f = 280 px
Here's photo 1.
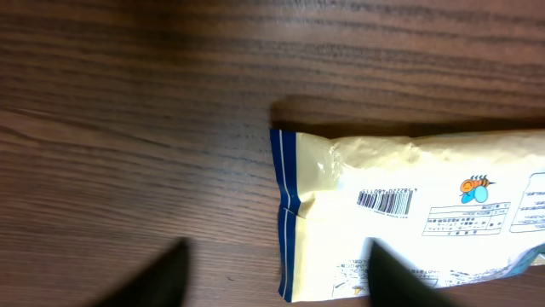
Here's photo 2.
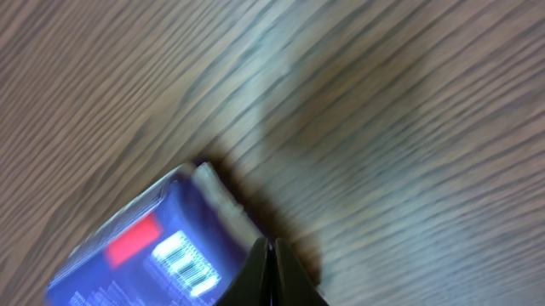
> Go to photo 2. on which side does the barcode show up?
Left
